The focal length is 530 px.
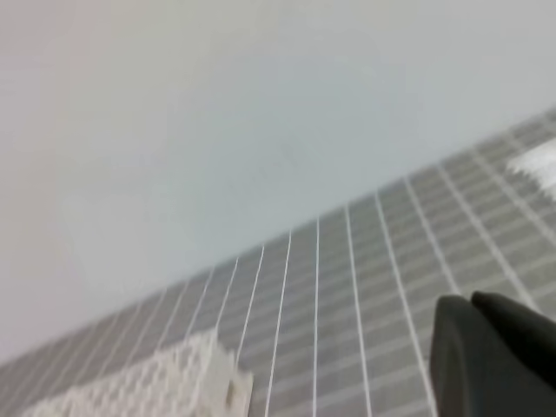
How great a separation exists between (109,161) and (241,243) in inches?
9.16

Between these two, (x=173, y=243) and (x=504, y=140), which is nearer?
(x=504, y=140)

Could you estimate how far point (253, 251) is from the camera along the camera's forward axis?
797 millimetres

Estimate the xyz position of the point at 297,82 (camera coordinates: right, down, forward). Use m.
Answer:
(0.037, -0.183, 0.686)

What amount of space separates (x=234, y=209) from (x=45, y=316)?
16.42 inches

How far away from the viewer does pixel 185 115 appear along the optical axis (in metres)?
0.72

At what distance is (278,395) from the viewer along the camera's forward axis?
1.534 feet

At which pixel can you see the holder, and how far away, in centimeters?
(148, 382), 48.9 centimeters

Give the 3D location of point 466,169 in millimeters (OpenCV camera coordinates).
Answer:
(249, -67, 667)

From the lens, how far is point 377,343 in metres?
0.46

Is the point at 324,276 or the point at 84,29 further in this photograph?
the point at 84,29

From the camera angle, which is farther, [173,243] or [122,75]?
[173,243]

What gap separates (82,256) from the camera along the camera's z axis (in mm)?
876

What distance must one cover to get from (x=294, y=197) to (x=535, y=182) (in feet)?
1.06

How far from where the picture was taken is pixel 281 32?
2.157 feet

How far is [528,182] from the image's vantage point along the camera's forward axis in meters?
0.56

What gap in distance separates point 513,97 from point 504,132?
45 mm

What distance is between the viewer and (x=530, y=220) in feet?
1.65
